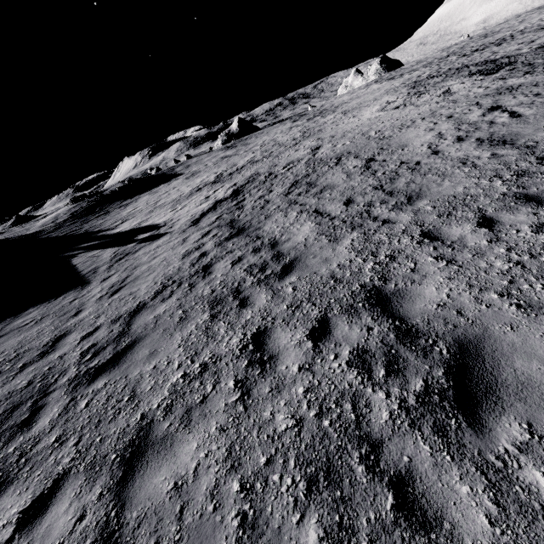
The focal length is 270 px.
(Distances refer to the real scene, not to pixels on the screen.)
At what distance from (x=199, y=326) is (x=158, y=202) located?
2321 cm

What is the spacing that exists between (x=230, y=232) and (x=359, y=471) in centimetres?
890

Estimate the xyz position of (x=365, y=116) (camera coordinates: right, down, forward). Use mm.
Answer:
(8090, -13483, 23641)

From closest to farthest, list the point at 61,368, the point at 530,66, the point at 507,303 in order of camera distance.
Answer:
the point at 507,303 < the point at 61,368 < the point at 530,66

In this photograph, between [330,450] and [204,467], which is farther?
[204,467]

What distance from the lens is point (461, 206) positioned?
622cm

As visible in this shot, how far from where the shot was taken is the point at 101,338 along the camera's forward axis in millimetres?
6332

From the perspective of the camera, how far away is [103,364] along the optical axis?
213 inches

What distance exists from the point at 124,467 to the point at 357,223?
685 cm

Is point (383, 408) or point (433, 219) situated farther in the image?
point (433, 219)

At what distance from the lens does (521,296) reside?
3.71 meters

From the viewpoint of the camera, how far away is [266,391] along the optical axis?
3650 mm

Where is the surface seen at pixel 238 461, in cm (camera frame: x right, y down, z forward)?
(-37, 207, 297)

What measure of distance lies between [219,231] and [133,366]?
270 inches

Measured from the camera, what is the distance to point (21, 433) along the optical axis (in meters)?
4.41

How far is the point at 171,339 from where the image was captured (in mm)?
5414

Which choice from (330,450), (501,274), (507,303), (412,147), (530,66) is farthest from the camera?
(530,66)

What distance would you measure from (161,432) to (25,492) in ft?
5.95

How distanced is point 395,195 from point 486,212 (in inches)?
105

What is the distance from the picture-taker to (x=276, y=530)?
7.77 feet

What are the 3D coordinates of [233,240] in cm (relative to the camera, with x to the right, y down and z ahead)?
(-136, -112, 955)

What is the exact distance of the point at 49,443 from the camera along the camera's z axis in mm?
4039

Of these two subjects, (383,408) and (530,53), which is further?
(530,53)
